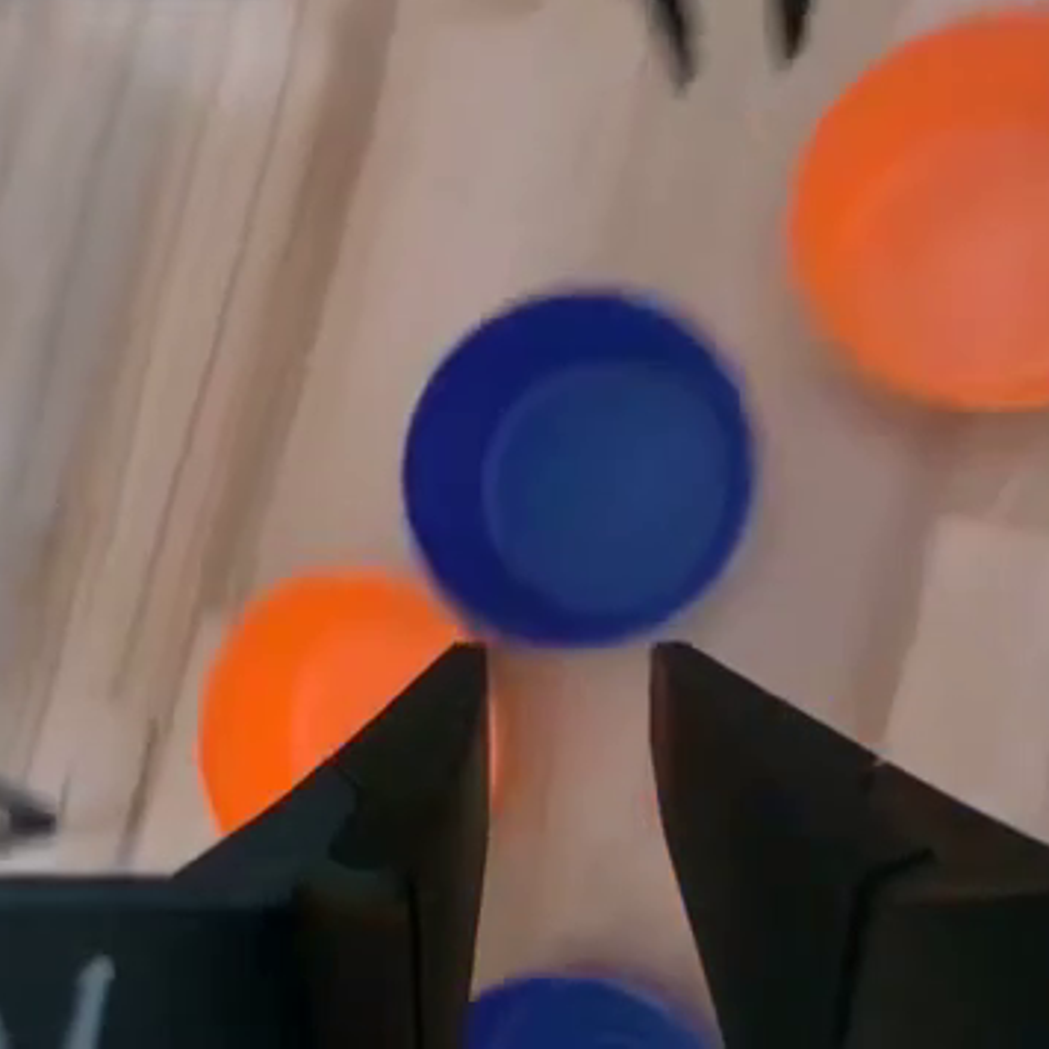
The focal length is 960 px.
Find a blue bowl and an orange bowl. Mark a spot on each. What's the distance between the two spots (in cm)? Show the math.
Blue bowl: pixel (581, 449), depth ≈ 35.3 cm
Orange bowl: pixel (1026, 175), depth ≈ 30.4 cm
Gap in the image plane ≈ 16.2 cm
Depth gap = 35.3 - 30.4 = 4.9 cm
Distance = √(gap in the image plane² + depth gap²) = √(16.2² + 4.9²) = 16.9 cm
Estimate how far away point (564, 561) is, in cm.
34.9
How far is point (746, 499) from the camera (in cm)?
32.3
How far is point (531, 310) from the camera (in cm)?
34.0
